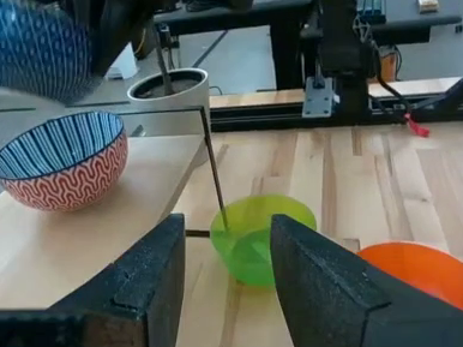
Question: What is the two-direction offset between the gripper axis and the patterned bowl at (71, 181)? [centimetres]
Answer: left: 10.6, down: 6.3

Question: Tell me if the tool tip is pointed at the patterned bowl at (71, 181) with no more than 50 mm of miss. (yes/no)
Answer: no

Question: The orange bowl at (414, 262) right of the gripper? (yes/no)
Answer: yes

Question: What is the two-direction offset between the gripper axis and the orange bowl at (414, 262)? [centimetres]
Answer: right: 20.0, down: 15.9

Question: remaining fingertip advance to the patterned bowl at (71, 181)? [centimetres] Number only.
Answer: 18.4

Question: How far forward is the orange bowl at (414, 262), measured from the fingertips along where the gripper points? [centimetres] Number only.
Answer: 21.7

